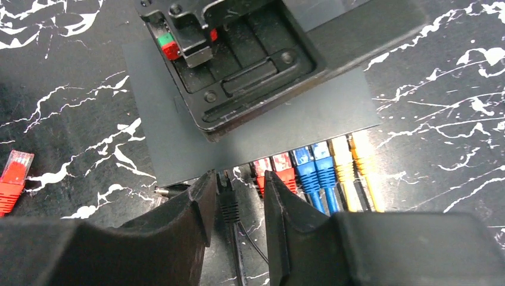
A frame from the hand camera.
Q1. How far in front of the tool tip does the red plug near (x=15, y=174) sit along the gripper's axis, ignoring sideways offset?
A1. about 1.5 cm

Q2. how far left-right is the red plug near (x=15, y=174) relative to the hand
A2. left 15.1 cm

